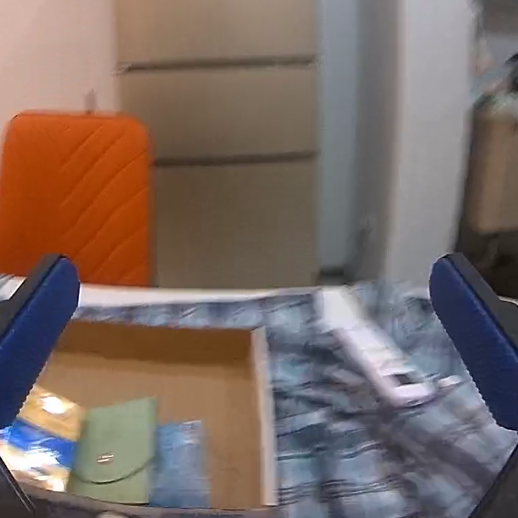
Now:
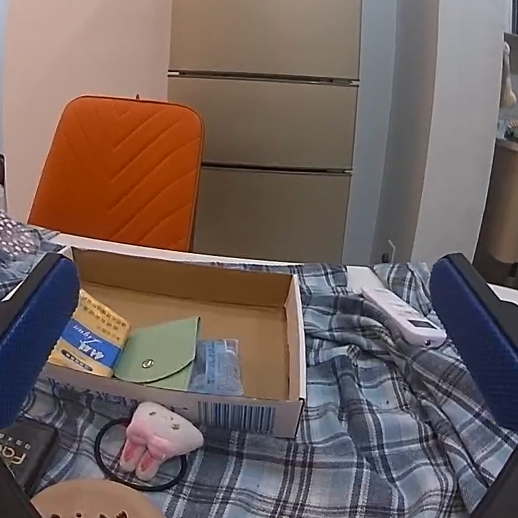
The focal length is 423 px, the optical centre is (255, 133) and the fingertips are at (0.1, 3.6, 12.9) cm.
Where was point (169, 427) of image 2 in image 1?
out of view
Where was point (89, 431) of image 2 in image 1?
out of view
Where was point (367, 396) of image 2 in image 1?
[346, 470]
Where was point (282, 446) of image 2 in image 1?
out of view
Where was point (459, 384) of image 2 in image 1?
[447, 456]
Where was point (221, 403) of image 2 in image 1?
[185, 514]
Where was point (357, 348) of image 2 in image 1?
[333, 408]
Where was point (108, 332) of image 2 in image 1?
[59, 425]
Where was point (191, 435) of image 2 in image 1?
out of view
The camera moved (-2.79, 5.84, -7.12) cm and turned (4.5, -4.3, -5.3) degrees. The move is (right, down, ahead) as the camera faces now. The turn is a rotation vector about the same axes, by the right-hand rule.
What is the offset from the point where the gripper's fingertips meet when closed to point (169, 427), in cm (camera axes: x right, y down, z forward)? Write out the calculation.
In image 1: out of view, so can't triangulate
Estimated depth ~ 19.8 cm
Right of the camera ~ -5.0 cm
Down from the camera ~ 17.1 cm
From the fingertips = (right, down, depth) - fingertips = (-5.0, 17.1, 19.8) - (0.1, 3.6, 12.9) = (-5.1, 13.5, 6.9) cm
Between the fingers? no
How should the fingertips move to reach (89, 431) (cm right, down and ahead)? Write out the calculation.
In image 1: out of view, so can't triangulate
Estimated depth ~ 20.7 cm
Right of the camera ~ -10.8 cm
Down from the camera ~ 19.3 cm
From the fingertips = (right, down, depth) - fingertips = (-10.8, 19.3, 20.7) - (0.1, 3.6, 12.9) = (-10.9, 15.7, 7.8) cm
Between the fingers? no
